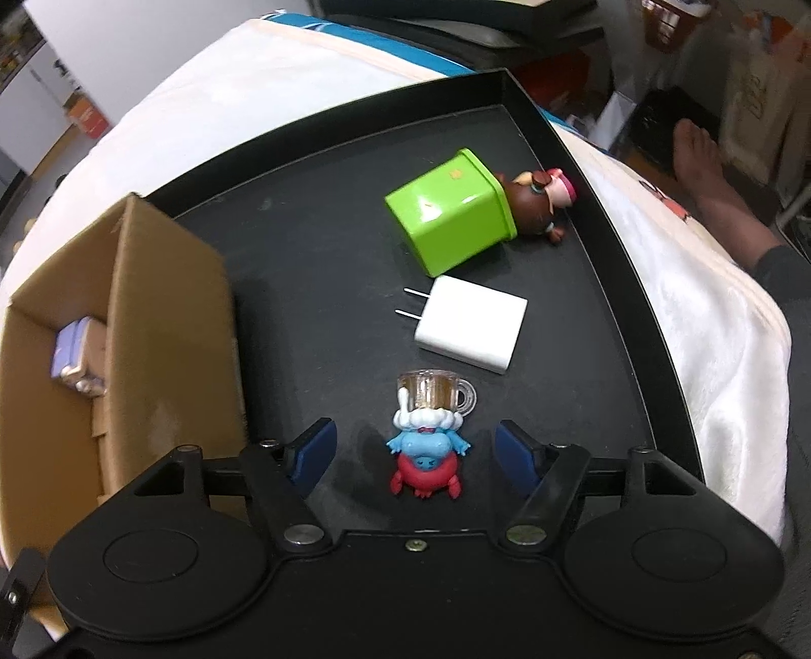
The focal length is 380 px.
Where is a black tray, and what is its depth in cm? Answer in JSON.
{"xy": [319, 261], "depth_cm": 21.4}
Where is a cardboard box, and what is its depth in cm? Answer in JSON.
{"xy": [133, 270], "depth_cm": 11.6}
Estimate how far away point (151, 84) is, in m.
0.80
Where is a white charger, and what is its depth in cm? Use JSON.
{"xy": [471, 323], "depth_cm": 17.1}
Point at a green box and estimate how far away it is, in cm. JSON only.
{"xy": [451, 211], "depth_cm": 16.1}
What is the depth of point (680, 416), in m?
0.14
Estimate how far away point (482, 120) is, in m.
0.23
